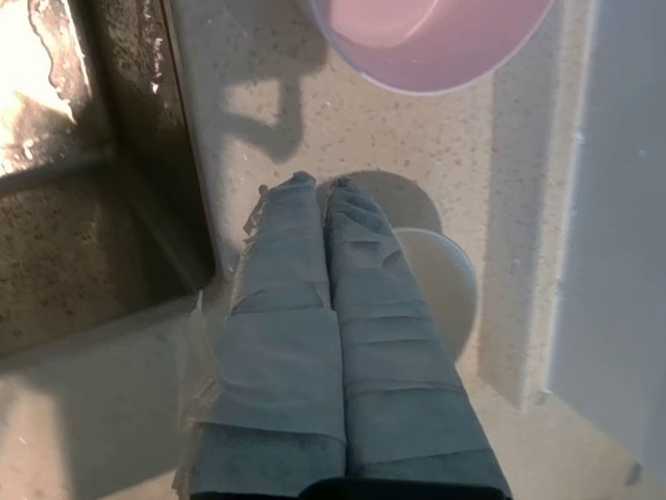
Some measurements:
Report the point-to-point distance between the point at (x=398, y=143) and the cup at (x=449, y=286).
7.9 centimetres
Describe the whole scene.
A gripper with two long fingers wrapped in grey tape reaches over a pale speckled countertop. A metal sink is on the left, a round pink container is at the top, and a pale round container is partly hidden behind the right finger. Shadows fall across the counter.
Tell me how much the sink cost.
Can't tell from the photo.
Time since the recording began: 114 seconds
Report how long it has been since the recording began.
114 seconds
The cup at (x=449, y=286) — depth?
31.6 centimetres
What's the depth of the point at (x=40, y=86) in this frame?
40.4 centimetres
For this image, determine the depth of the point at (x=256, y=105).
26.7 centimetres
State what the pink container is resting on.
The pink container is on the speckled countertop.
